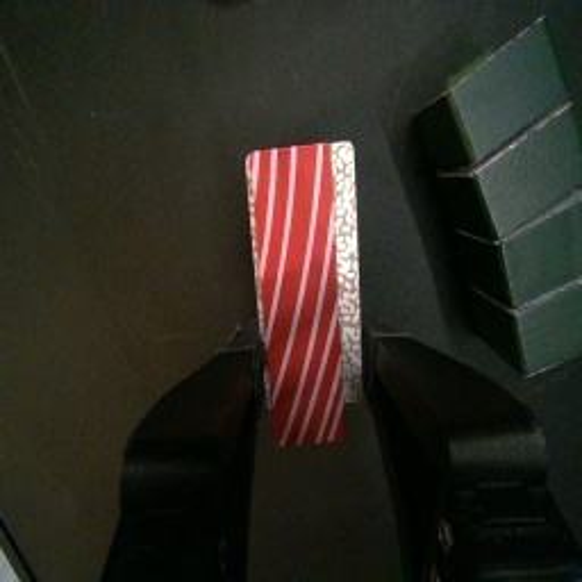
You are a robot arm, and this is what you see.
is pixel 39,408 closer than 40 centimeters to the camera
yes
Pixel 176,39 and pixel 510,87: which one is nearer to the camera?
pixel 510,87
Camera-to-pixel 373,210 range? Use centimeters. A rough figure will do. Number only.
16
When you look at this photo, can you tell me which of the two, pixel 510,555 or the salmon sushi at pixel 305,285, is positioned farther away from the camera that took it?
salmon sushi at pixel 305,285
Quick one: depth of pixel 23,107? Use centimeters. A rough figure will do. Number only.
16
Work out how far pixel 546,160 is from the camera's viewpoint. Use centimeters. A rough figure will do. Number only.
13
